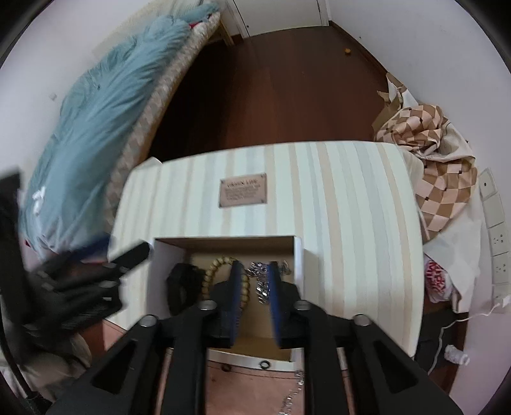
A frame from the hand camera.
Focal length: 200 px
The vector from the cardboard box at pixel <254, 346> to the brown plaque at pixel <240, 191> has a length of 0.21m.
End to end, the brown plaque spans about 0.07m.
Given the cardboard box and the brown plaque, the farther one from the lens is the brown plaque.
